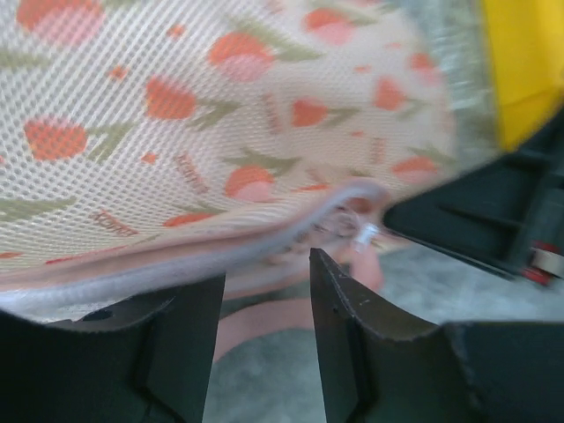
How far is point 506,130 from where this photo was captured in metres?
0.311

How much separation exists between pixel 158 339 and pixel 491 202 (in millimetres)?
185

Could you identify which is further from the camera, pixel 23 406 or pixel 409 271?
pixel 409 271

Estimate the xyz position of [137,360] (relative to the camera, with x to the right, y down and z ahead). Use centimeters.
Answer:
(-2.6, 2.7, 6.3)

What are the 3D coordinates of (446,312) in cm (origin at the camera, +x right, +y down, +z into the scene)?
(13.6, 8.1, 28.1)

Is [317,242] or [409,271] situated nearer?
[317,242]

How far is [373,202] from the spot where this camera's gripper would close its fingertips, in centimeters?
9.4

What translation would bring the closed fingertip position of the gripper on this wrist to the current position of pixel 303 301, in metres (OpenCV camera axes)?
(0.021, 0.042, 0.085)

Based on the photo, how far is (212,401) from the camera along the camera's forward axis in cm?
20.9

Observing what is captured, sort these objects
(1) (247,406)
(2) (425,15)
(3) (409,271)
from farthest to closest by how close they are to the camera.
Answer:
1. (2) (425,15)
2. (3) (409,271)
3. (1) (247,406)

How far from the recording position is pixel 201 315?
0.109 metres

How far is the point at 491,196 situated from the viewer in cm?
18.8

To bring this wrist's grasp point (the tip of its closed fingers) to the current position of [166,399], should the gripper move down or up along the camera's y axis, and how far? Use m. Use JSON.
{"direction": "down", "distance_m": 0.025}

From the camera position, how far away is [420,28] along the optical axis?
290mm

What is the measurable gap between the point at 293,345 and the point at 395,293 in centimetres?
9.0

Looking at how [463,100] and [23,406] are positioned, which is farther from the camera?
[463,100]

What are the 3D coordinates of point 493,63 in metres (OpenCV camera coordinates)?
(0.196, -0.139, 0.313)

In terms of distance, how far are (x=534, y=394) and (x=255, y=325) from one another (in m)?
0.204

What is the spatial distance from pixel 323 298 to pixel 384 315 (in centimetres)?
3.4

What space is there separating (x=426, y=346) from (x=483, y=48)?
366mm

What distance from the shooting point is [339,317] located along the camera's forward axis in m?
0.081

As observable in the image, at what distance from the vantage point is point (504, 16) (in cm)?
29.8

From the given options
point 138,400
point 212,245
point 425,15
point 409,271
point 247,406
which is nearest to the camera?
point 138,400

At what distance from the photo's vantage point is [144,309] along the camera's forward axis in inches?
3.14

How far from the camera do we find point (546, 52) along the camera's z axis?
0.271 m

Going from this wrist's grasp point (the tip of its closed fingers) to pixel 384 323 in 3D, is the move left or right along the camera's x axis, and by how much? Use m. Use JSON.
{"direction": "right", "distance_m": 0.027}

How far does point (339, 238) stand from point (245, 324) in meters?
0.081
